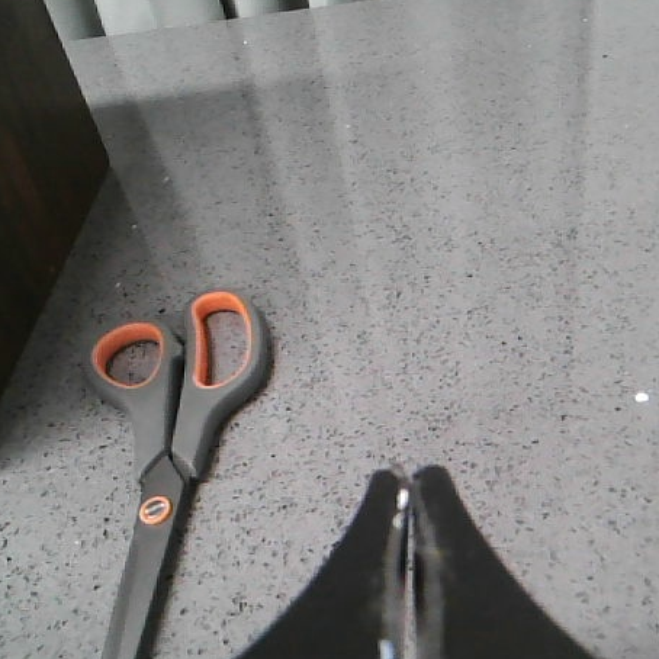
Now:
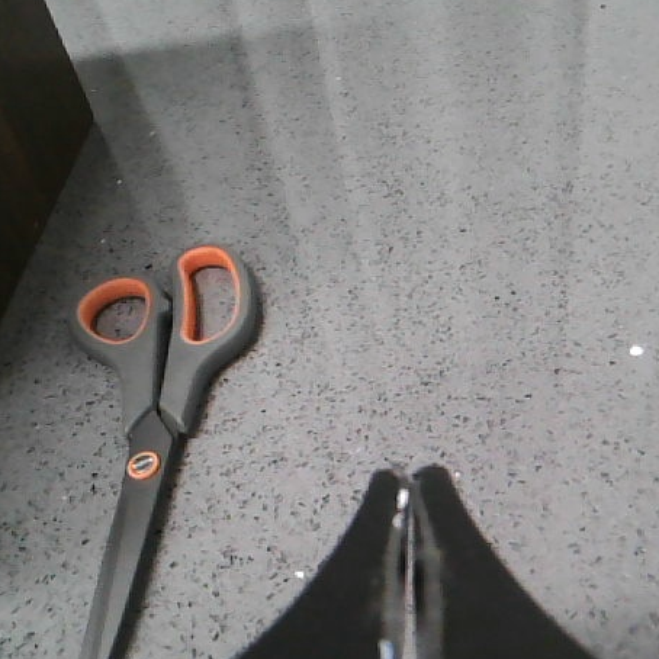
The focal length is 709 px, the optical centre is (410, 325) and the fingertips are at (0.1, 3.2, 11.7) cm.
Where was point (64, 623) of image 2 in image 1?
out of view
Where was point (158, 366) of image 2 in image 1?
[171, 410]
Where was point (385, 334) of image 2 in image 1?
[393, 379]
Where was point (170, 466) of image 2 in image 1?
[181, 511]
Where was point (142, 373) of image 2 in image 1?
[155, 417]
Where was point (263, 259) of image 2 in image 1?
[274, 303]
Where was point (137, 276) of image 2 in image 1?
[150, 320]
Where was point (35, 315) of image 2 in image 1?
[50, 359]
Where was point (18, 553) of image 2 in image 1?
[30, 598]
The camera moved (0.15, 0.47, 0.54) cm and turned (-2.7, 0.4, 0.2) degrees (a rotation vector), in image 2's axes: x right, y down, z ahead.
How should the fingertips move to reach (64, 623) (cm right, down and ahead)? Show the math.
In image 1: out of view, so can't triangulate
Estimated depth ≈ 21.6 cm
Right of the camera ≈ -10.4 cm
Down from the camera ≈ 9.0 cm
Offset = (right, down, depth) - fingertips = (-10.4, 9.0, 21.6) - (0.1, 3.2, 11.7) = (-10.5, 5.8, 9.9) cm
Between the fingers? no
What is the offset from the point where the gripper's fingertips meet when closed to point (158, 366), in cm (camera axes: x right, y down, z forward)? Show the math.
In image 1: (171, 410)
Lens distortion: small
Corrected for the turn = (171, 410) rotated by (2.7, -0.4, -0.2) degrees = (167, 377)
Shift in y = 377 - 366 = 11 px
Pixels from centre = 377 - 325 = 52 px
Depth = (focal length · move down - pixels from centre · move ahead) / shift = (709 · 0.47 - 52 · 0.54) / 11 = (333.23 - 28.08) / 11 = 305.15 / 11 = 27.7 cm
Right of the camera = (x - centre x) · depth / focal length = (158 - 410) · 27.7 / 709 = -9.8 cm
Down from the camera = (y - centre y) · depth / focal length = (366 - 325) · 27.7 / 709 = 1.6 cm
Offset = (right, down, depth) - fingertips = (-9.8, 1.6, 27.7) - (0.1, 3.2, 11.7) = (-9.9, -1.6, 16.0) cm
Between the fingers? no
